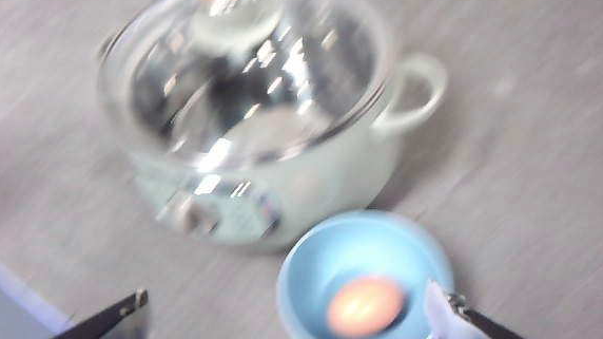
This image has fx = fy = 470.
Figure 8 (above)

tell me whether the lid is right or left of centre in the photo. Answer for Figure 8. left
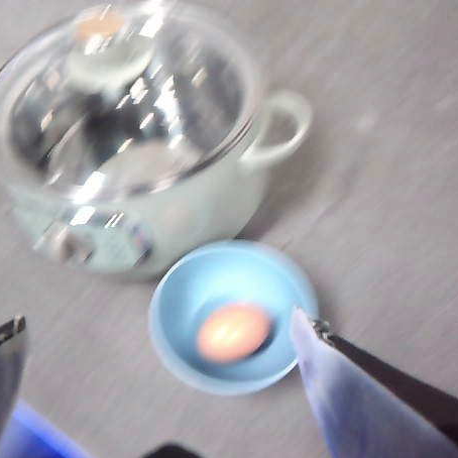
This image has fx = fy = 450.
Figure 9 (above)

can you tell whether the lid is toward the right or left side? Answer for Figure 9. left
